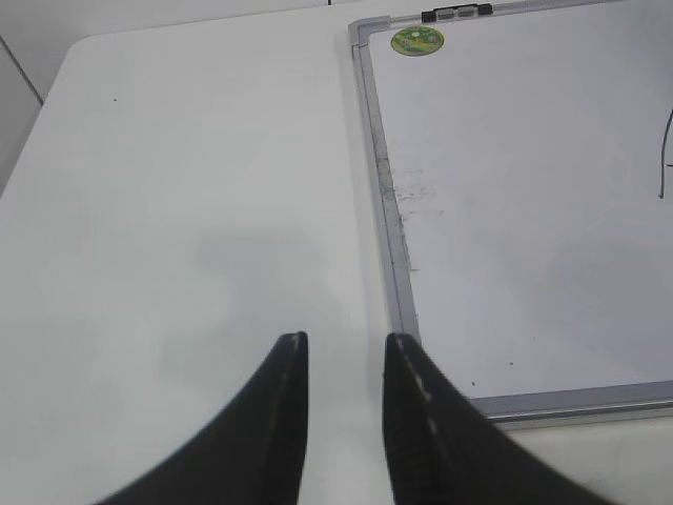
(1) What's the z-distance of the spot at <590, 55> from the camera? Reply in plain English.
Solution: Estimated at 19.8 inches.
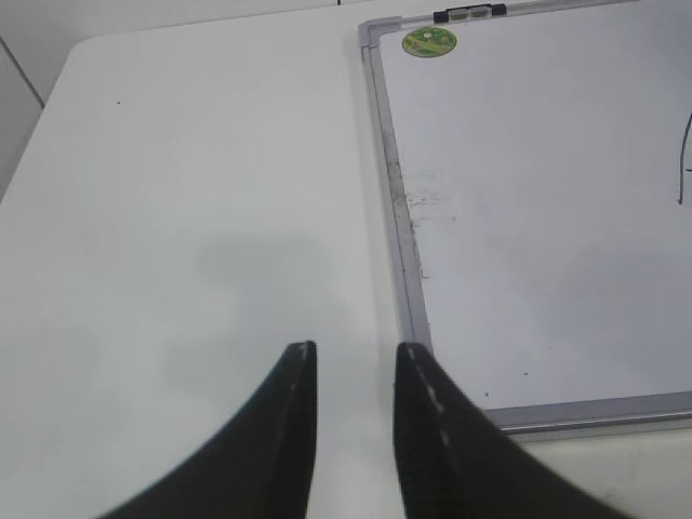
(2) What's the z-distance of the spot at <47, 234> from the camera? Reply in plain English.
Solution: Estimated at 17.3 inches.
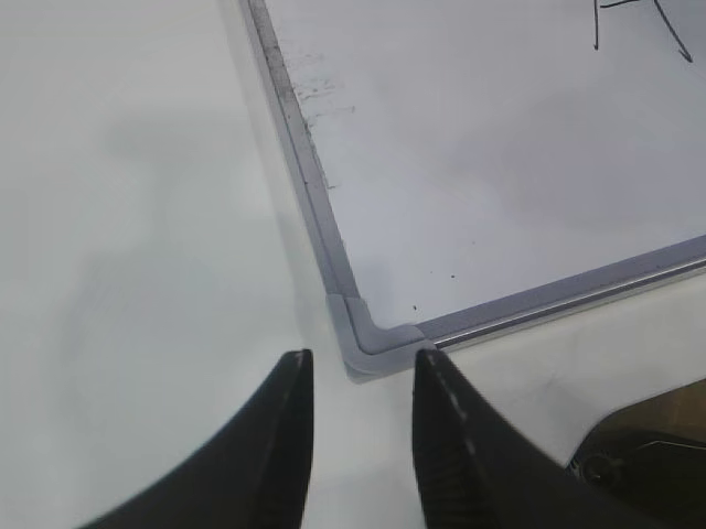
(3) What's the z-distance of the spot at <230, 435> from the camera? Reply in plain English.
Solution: Estimated at 3.2 inches.
